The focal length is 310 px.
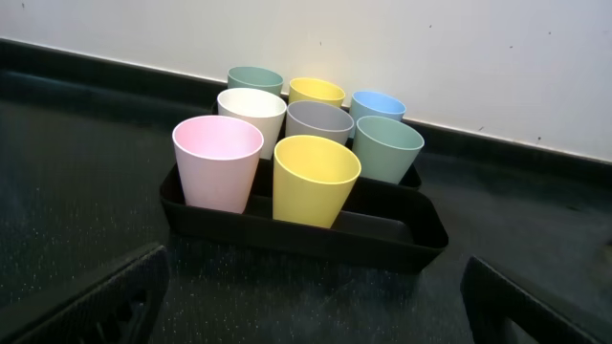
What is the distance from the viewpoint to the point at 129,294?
3.12 inches

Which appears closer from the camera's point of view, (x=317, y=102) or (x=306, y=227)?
(x=306, y=227)

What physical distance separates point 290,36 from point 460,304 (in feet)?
1.37

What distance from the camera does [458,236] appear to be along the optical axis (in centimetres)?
35.6

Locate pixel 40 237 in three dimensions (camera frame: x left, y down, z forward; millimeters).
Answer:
(215, 54, 255)

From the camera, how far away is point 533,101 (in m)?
0.52

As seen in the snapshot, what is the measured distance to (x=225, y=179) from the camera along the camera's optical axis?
0.26 metres

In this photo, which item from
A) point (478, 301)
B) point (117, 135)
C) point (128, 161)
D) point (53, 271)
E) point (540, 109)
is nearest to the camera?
point (478, 301)

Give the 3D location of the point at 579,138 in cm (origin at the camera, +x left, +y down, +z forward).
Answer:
(-50.4, -6.2, 55.3)

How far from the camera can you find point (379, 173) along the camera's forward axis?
353mm

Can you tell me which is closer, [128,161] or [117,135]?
[128,161]

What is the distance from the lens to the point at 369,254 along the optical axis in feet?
0.92

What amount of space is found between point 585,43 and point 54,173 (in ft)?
2.42

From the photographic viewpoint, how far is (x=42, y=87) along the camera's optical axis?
484 millimetres

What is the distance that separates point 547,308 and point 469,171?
0.50 meters

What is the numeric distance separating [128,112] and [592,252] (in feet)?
2.12

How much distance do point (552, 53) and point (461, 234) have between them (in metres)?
0.35

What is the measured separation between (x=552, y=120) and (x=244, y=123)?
0.55 m

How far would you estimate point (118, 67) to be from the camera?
19.38 inches

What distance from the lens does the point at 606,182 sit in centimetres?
56.1

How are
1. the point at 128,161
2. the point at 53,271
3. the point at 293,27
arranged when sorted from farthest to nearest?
the point at 293,27 → the point at 128,161 → the point at 53,271

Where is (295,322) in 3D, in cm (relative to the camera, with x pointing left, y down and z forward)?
(0.2, 11.4, 23.5)
